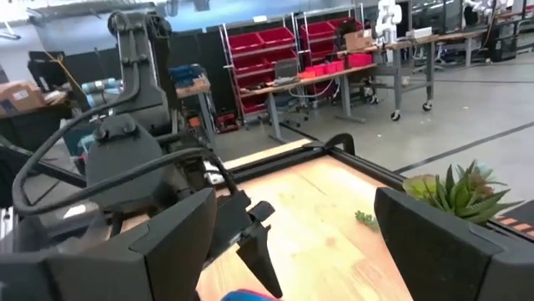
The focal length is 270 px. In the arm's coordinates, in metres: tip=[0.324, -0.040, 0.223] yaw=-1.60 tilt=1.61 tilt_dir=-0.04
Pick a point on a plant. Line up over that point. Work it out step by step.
Plant: pixel (465, 196)
Where the gripper would land: below the picture
Offset right in the picture ≈ 0.194 m
Offset up in the picture ≈ 0.179 m
Picture right, in the arm's axes = (cos(yaw), sin(yaw)) = (cos(-1.60), sin(-1.60)) = (-0.029, -1.000)
Picture up, in the arm's axes = (-sin(yaw), cos(yaw)) = (1.000, -0.029)
Move = offset right · picture right + offset up · picture up = 0.194 · (-0.029, -1.000) + 0.179 · (1.000, -0.029) = (0.173, -0.199) m
Goal = tip + move = (0.324, -0.040) + (0.173, -0.199) = (0.497, -0.239) m
Length of the move = √(0.173² + (-0.199)²) = 0.264 m
Lined up already (within 0.02 m)? 0.264 ≥ 0.02, so no
